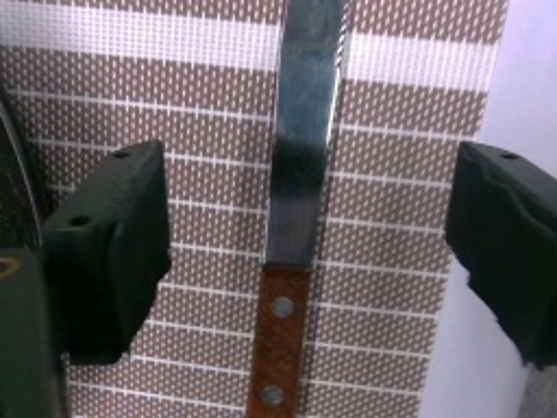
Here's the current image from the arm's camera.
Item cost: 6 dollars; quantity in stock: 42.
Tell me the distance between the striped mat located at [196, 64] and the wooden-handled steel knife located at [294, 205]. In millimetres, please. The real-world distance between the striped mat located at [196, 64] and the wooden-handled steel knife located at [294, 205] is approximately 44 mm.
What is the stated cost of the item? The stated cost of the item is 6 dollars.
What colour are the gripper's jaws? Black
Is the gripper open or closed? The gripper is open.
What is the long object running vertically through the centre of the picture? A knife
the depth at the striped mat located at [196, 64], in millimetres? The estimated depth of the striped mat located at [196, 64] from the camera is 120 mm.
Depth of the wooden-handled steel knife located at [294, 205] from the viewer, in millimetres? From the viewpoint of this photo, the wooden-handled steel knife located at [294, 205] is 124 mm away.
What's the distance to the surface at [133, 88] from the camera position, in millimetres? The surface at [133, 88] sits 123 mm from the camera.
